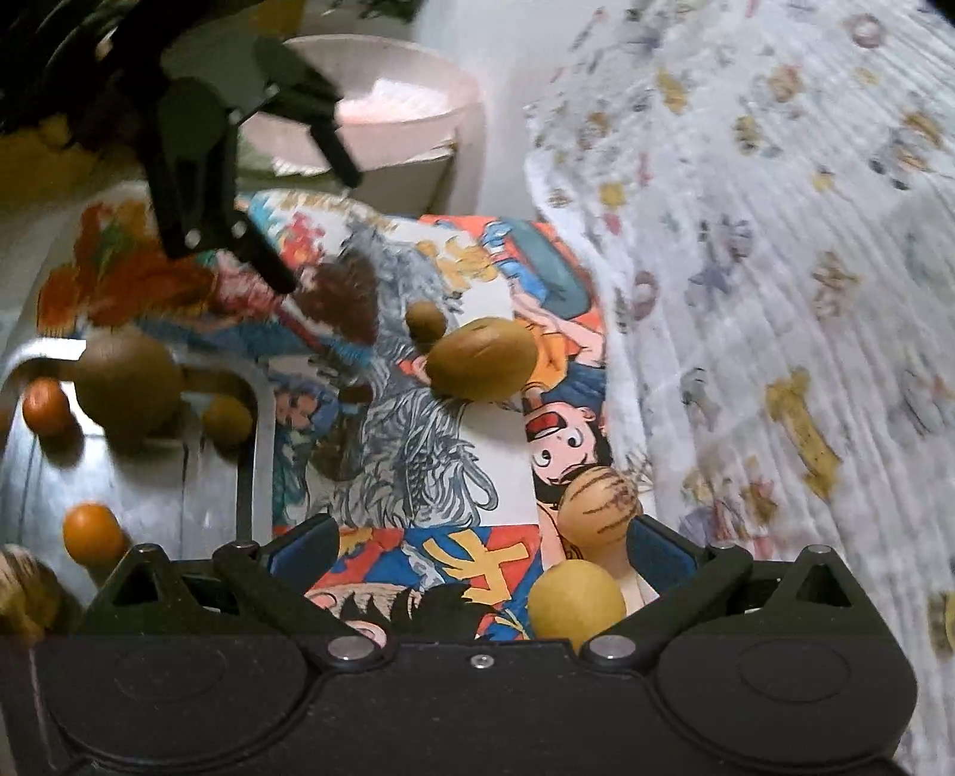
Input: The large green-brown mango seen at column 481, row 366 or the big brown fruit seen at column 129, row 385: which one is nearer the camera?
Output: The big brown fruit
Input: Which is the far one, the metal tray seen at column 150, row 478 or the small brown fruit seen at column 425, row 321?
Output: The small brown fruit
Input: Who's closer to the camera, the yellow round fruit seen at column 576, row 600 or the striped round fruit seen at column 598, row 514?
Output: The yellow round fruit
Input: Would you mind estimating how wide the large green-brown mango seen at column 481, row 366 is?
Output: 2.8 inches
